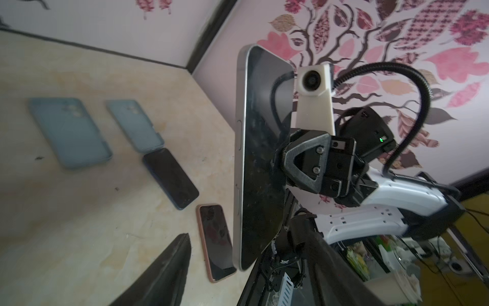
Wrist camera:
With the gripper as reference, the dark phone at (171, 177) sits to the left.
Along the gripper's pointing direction, the dark phone at (171, 177) lies ahead of the fingertips by 0.27 m.
